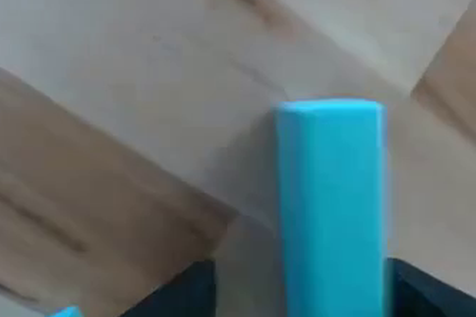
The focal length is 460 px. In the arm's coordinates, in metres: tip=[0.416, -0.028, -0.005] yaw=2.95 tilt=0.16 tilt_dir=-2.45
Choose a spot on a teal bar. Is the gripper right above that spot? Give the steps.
Teal bar: pixel (332, 270)
Spot straight below the gripper: (303, 278)
Gap right in the image ≈ 0.003 m
Gap up in the image ≈ 0.008 m
Image right, in the arm's axes = (cos(yaw), sin(yaw)) = (cos(2.95), sin(2.95)) = (-0.982, 0.190)
Image up, in the arm's axes = (-sin(yaw), cos(yaw)) = (-0.190, -0.982)
Move = gap right × image right + gap up × image up = 0.003 × (-0.982, 0.190) + 0.008 × (-0.190, -0.982) = (-0.004, -0.007) m
Goal = tip + move = (0.416, -0.028) + (-0.004, -0.007) = (0.412, -0.035) m
Length of the move = √((-0.004)² + (-0.007)²) = 0.008 m
Lined up (within 0.02 m)? 0.008 < 0.02, so yes
